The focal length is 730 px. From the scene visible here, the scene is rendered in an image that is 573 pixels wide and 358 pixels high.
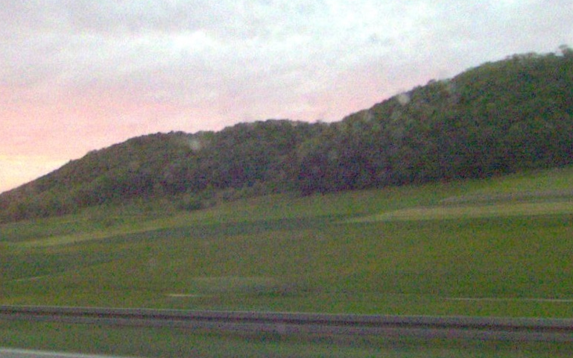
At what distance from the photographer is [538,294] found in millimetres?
75037

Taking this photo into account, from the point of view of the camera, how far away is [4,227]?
6717cm

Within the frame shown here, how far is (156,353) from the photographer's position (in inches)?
477

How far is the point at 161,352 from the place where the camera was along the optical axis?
12049 millimetres

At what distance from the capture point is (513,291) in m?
78.1

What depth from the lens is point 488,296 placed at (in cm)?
7726

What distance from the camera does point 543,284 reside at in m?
79.6
